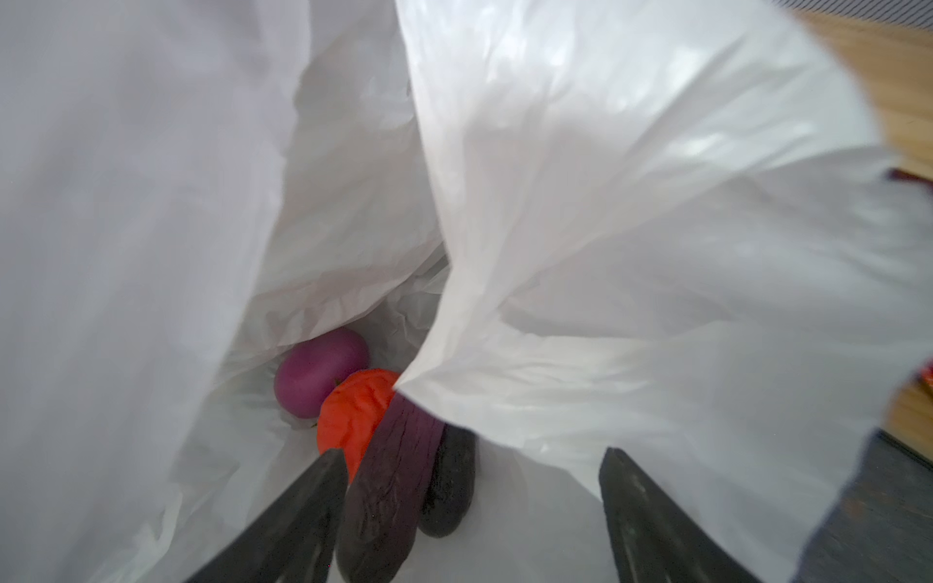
(1) If the photo were flipped vertically, which side would the round purple vegetable near [319, 372] be on, right or left?
Solution: left
(2) If the left side of the image is trimmed away right up to the gripper, is the orange-red round vegetable near [353, 419] removed?
Solution: yes
